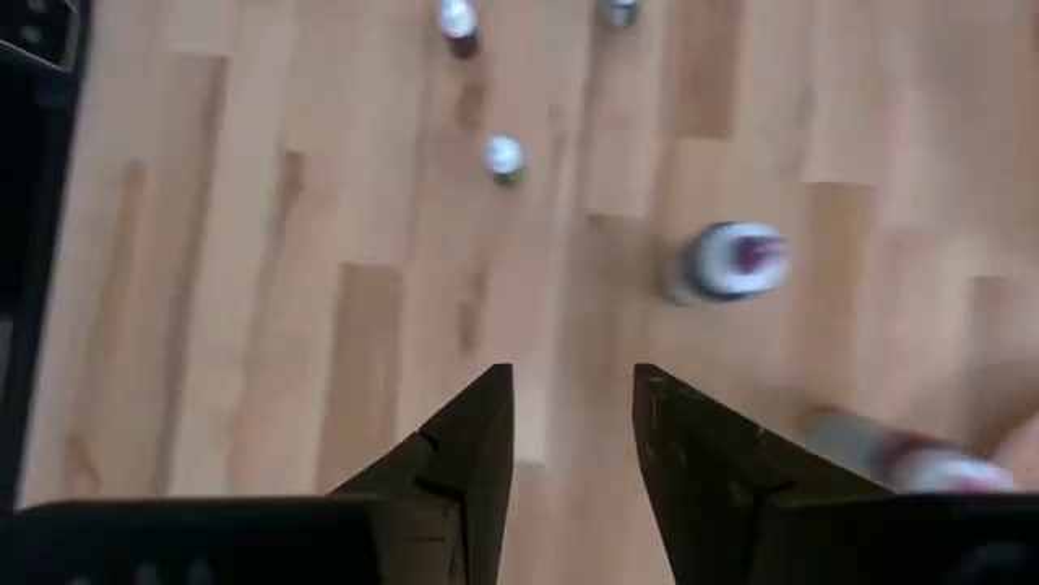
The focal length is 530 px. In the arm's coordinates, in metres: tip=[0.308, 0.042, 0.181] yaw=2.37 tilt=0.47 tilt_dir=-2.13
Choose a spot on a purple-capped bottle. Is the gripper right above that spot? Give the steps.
Purple-capped bottle: pixel (726, 259)
Going straight down, the gripper lands at: (583, 361)
Error right in the picture ~ 0.056 m
Error up in the picture ~ 0.040 m
Picture right, in the arm's axes = (cos(yaw), sin(yaw)) = (cos(2.37), sin(2.37)) = (-0.717, 0.697)
Picture up, in the arm's axes = (-sin(yaw), cos(yaw)) = (-0.697, -0.717)
Move = error right * picture right + error up * picture up = 0.056 * (-0.717, 0.697) + 0.040 * (-0.697, -0.717) = (-0.068, 0.010) m
Target = tip + move = (0.308, 0.042) + (-0.068, 0.010) = (0.240, 0.052) m
Distance to move = sqrt((-0.068)**2 + 0.010**2) = 0.069 m
Lined up (within 0.02 m)? 0.069 >= 0.02, so no
